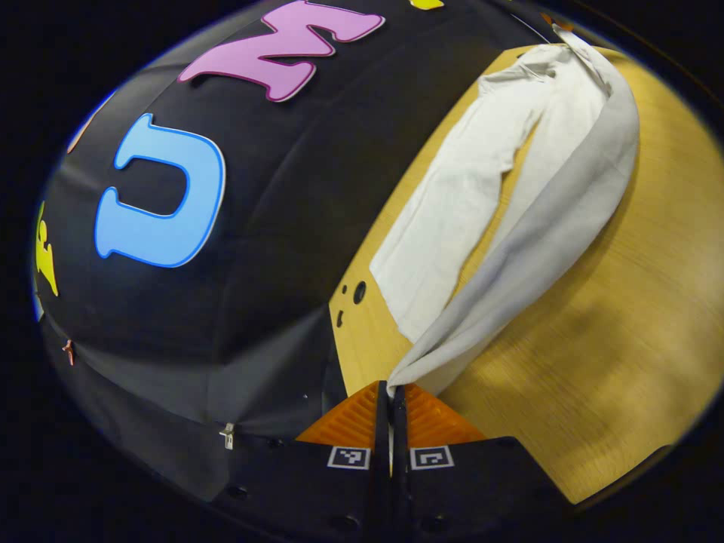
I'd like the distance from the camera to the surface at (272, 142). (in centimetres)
29.9 cm, roughly.

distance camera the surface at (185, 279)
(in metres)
Its depth is about 0.365 m.

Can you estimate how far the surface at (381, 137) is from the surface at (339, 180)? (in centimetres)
Around 11.0 cm, point to point.

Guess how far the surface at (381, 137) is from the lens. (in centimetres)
Roughly 34.7 cm.

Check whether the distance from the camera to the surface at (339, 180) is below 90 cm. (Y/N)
Y

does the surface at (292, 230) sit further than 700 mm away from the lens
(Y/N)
N

